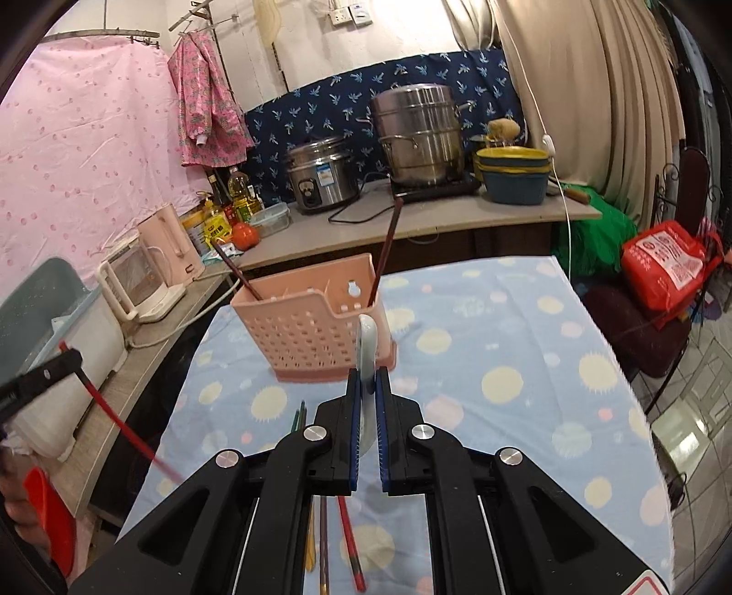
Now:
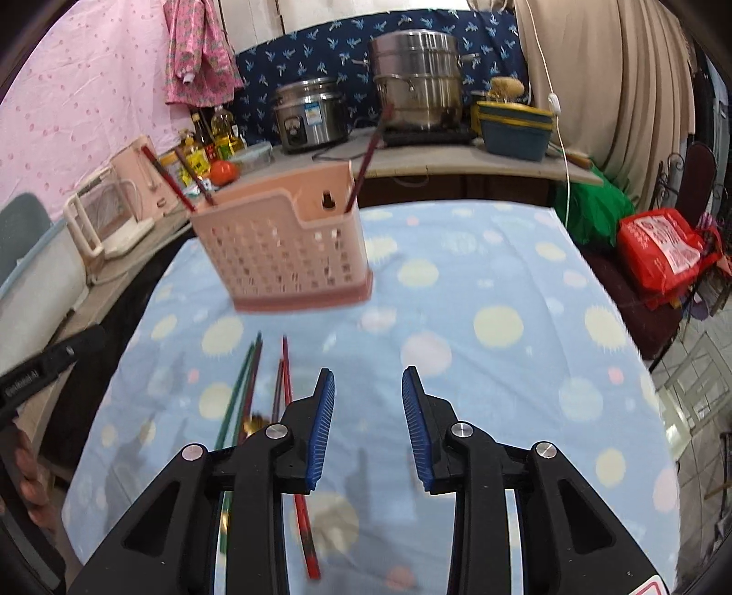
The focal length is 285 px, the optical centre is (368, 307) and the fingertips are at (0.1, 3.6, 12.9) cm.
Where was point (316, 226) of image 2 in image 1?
[347, 316]
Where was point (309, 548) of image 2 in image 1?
[356, 567]
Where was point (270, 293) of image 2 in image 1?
[309, 367]
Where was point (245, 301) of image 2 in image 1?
[286, 373]
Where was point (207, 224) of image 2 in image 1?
[251, 314]
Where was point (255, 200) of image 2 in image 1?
[294, 297]
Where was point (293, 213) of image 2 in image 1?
[327, 307]
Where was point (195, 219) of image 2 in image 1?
[239, 307]
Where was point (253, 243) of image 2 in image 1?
[294, 330]
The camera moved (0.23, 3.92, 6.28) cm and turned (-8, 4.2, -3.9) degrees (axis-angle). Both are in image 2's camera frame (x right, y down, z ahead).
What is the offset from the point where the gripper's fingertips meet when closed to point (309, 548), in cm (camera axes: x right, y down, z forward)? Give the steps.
Match in image 1: (356, 567)
Lens distortion: too large to triangulate
Depth by eye ≈ 14.5 cm
Right of the camera ≈ -4.2 cm
Down from the camera ≈ 17.2 cm
Offset = (right, down, depth) - fingertips = (-4.2, 17.2, 14.5) - (0.1, 3.6, 12.9) = (-4.3, 13.6, 1.6) cm
Between the fingers? no
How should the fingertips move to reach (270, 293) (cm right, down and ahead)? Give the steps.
Match in image 1: (309, 367)
Lens distortion: too large to triangulate
Depth by eye ≈ 31.9 cm
Right of the camera ≈ -11.5 cm
Down from the camera ≈ -1.7 cm
Offset = (right, down, depth) - fingertips = (-11.5, -1.7, 31.9) - (0.1, 3.6, 12.9) = (-11.6, -5.3, 19.0) cm
Between the fingers? no
